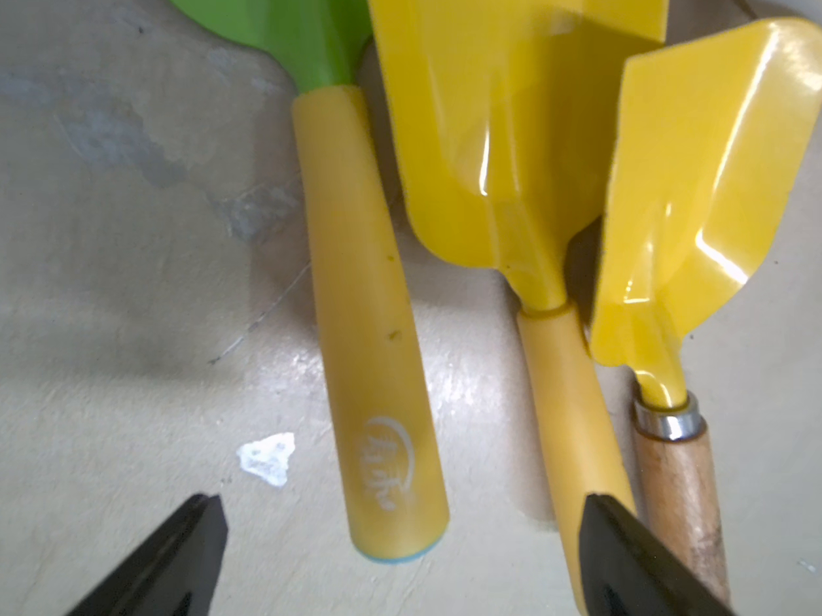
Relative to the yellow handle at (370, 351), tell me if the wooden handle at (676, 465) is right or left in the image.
right
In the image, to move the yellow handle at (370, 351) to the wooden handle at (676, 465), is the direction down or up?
down
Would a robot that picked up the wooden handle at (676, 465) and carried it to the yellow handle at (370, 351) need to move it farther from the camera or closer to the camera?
closer
